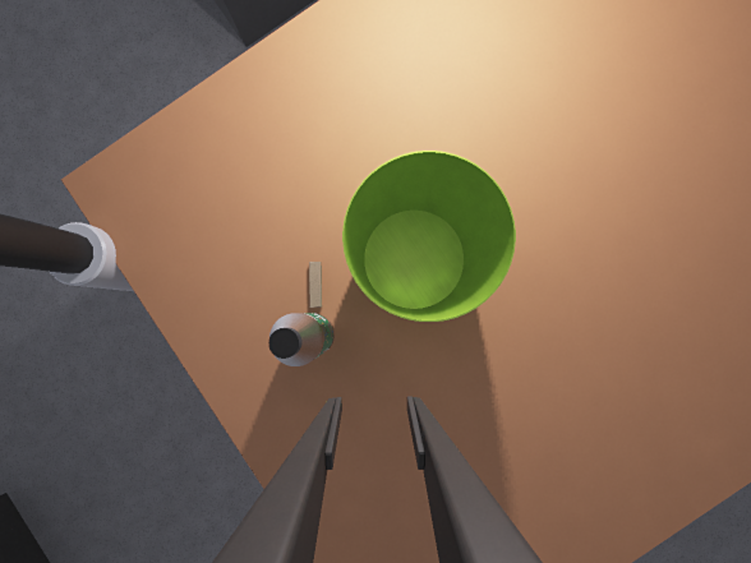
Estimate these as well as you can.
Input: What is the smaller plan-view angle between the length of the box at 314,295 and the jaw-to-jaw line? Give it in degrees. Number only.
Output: 89
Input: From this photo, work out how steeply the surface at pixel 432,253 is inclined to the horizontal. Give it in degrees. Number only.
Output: 0
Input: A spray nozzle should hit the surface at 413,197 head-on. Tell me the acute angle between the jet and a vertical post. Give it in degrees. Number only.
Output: 81
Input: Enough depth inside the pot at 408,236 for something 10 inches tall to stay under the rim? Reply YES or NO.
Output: NO.
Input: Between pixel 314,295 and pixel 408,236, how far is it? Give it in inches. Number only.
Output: 6
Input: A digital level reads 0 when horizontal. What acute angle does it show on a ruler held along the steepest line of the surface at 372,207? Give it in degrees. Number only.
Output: 83
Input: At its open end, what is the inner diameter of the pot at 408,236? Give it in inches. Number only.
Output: 7
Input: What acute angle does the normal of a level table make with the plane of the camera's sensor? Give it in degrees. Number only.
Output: 84
